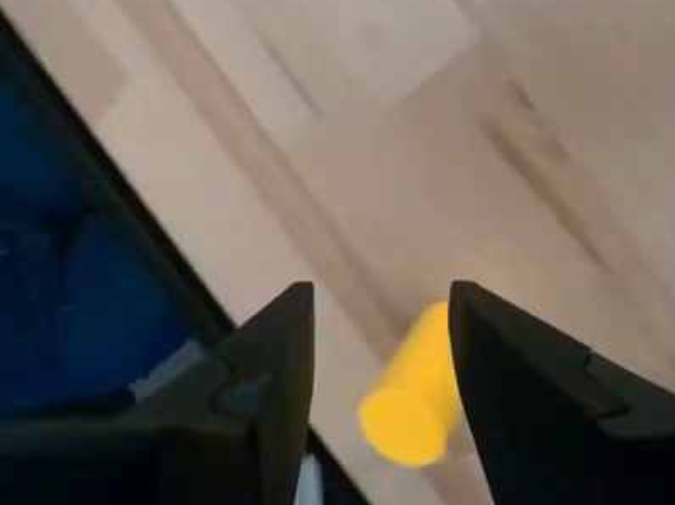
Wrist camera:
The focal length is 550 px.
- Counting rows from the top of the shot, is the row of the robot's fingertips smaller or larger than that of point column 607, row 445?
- smaller
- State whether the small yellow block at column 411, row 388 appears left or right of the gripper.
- right
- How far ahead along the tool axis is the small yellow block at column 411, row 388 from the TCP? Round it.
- 5 centimetres
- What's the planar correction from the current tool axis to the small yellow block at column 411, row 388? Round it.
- right 1 centimetre, then down 6 centimetres
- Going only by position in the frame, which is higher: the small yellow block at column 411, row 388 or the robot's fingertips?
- the robot's fingertips
